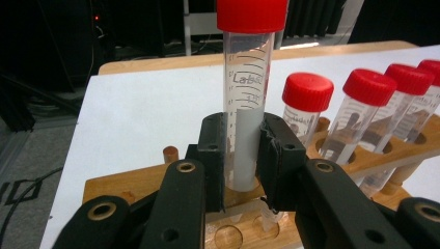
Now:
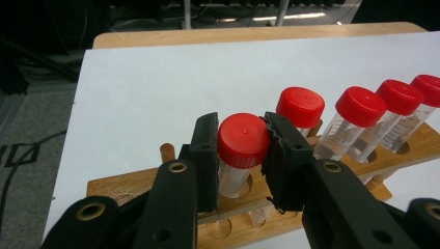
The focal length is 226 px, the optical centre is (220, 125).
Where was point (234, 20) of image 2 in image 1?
hidden
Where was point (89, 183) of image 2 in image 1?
[87, 182]
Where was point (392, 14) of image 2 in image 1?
[383, 38]
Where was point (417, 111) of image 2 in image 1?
[428, 95]
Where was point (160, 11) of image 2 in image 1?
[162, 49]
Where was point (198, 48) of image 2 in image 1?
[199, 70]
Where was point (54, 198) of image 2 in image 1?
[51, 217]
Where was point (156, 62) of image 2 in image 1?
[158, 84]
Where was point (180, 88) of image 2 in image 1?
[182, 106]
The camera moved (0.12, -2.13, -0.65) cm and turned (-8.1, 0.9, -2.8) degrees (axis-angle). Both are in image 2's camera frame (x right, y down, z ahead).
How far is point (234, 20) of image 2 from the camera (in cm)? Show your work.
Match in image 1: hidden, so can't triangulate
Depth by eye ≈ 191.8 cm
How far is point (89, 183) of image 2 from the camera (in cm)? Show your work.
Match in image 1: (87, 182)
Lens distortion: small
Without the rotation = (87, 182) rotated by (8.1, -0.9, 2.8) degrees = (84, 143)
Shift in y = 143 - 183 = -40 px
Pixels from centre = 143 - 125 = 18 px
Depth = (focal length × move down - pixels from centre × move ahead) / shift = (226 × (-2.13) - 18 × (-0.65)) / (-40) = (-481.38 - (-11.7)) / (-40) = -469.68 / (-40) = 11.7 cm
